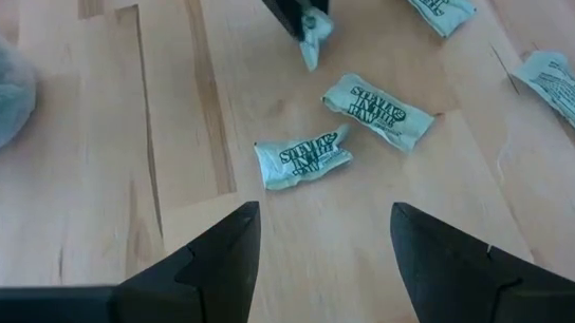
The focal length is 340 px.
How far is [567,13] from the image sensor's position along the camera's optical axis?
200mm

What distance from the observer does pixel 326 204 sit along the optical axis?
178mm

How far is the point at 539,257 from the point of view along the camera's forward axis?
0.157 meters

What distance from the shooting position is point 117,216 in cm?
18.8

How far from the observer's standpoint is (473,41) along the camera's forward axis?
0.201m

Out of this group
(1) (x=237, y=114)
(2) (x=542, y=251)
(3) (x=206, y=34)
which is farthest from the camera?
(3) (x=206, y=34)

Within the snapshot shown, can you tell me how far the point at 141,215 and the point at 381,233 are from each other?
0.127 meters

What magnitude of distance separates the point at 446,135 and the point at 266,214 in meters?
0.105

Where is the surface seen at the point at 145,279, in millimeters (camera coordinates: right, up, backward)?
(-25, -21, -61)

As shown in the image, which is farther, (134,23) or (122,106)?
(134,23)

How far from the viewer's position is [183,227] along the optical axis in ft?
0.597

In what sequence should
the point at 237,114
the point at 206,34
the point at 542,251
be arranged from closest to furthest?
the point at 542,251 → the point at 237,114 → the point at 206,34

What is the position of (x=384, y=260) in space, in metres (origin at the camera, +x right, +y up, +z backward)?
(0.047, -0.048, -0.165)

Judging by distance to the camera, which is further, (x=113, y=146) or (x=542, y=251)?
(x=113, y=146)

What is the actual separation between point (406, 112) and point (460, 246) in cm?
12.3

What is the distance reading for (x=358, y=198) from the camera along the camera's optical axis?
0.579 feet

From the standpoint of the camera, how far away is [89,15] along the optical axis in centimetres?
24.3

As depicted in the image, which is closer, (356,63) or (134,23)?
(356,63)

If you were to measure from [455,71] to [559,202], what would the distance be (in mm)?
87

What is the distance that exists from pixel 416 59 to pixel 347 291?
0.138 m

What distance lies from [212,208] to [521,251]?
0.505 ft

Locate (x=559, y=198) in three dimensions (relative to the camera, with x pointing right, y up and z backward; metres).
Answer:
(0.135, -0.019, -0.165)

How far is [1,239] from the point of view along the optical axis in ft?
0.628
